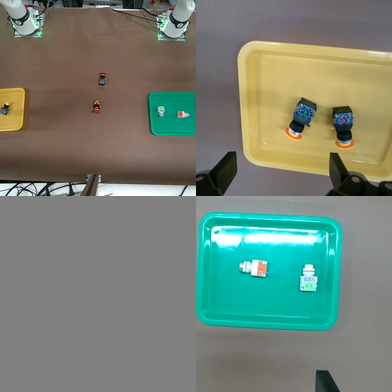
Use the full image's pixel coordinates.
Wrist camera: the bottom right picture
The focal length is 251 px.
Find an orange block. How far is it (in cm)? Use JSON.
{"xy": [255, 267], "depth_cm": 58.8}
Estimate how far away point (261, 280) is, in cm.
61.0
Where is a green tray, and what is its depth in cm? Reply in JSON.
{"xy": [269, 220], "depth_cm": 58.4}
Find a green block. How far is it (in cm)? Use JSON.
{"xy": [308, 279], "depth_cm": 58.0}
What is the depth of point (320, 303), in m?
0.610
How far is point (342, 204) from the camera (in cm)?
60.1
